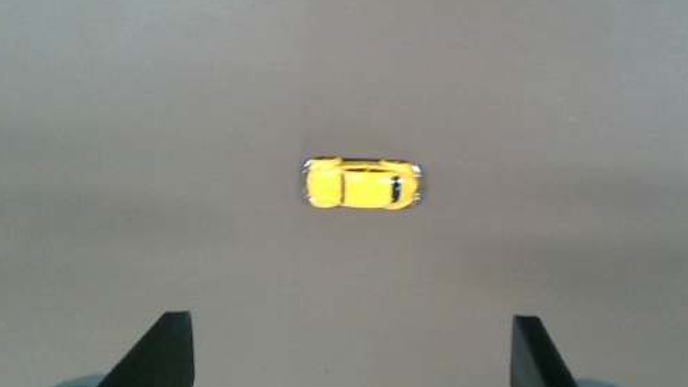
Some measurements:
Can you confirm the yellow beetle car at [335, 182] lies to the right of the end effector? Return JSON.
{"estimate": false}
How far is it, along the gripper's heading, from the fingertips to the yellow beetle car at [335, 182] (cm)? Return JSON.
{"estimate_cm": 33.9}
